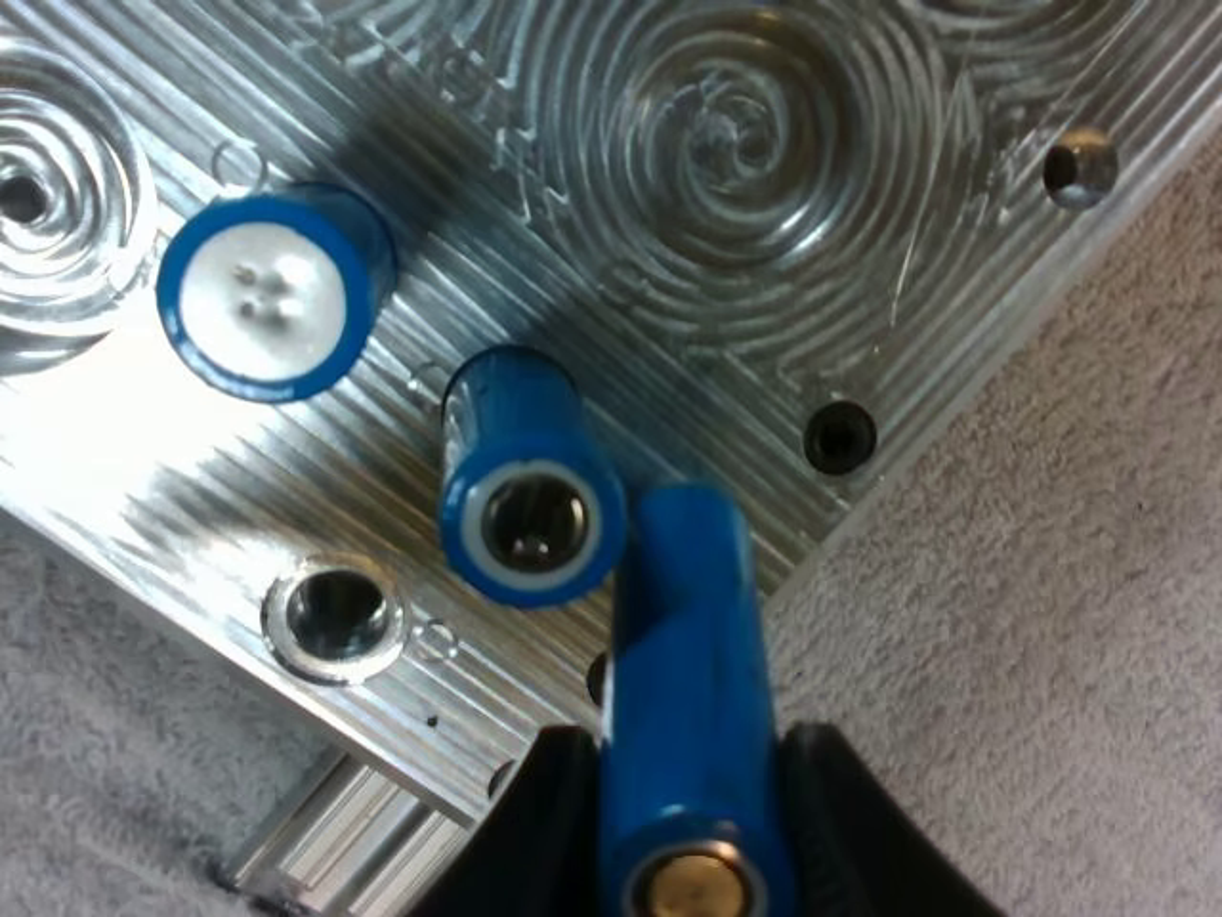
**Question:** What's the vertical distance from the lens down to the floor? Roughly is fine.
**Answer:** 8 inches.

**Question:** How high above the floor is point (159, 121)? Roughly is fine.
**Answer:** 2 inches.

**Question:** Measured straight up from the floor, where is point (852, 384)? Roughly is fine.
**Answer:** 2 inches.

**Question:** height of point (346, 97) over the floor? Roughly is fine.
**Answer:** 2 inches.

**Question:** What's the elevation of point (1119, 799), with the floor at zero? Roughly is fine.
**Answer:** 0 inches.

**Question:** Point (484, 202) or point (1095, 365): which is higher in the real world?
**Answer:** Point (484, 202).

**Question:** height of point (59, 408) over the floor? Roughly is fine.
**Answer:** 2 inches.

